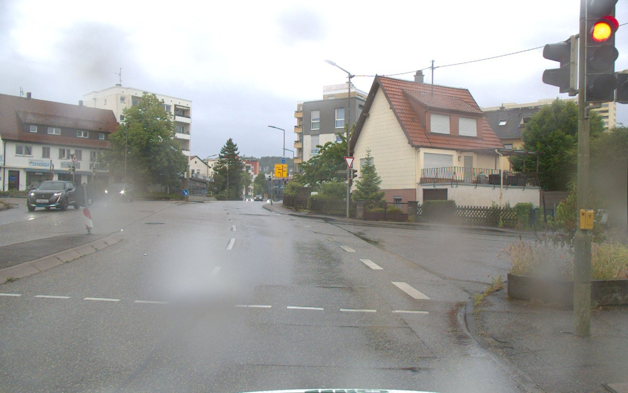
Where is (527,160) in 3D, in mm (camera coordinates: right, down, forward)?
(15967, -2409, 40522)

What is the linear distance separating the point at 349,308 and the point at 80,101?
8230 centimetres

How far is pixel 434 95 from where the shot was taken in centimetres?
3709

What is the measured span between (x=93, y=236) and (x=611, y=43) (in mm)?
12926

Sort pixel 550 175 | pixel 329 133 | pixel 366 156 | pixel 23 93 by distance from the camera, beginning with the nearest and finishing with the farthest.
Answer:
1. pixel 366 156
2. pixel 550 175
3. pixel 329 133
4. pixel 23 93

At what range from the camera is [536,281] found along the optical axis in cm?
706

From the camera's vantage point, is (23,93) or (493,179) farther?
(23,93)

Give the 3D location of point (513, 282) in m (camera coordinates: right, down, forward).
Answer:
(2.70, 1.18, 7.34)

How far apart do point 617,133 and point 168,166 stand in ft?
196

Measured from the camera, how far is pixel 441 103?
116 feet

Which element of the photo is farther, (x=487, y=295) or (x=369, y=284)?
(x=369, y=284)

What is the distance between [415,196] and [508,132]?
84.1 ft

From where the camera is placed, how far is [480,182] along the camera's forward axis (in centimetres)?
3507

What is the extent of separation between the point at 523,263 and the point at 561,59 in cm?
297

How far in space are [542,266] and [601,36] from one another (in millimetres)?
3148

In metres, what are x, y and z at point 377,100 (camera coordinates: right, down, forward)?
(4.03, -6.14, 36.61)

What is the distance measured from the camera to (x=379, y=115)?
36.2 meters

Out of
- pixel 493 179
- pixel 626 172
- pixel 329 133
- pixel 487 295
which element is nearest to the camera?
pixel 487 295

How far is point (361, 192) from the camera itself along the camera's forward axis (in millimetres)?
31978

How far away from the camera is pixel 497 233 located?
72.1ft

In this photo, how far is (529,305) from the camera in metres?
6.95

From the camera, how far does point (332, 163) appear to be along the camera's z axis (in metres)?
41.7

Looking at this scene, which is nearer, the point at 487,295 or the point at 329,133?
the point at 487,295
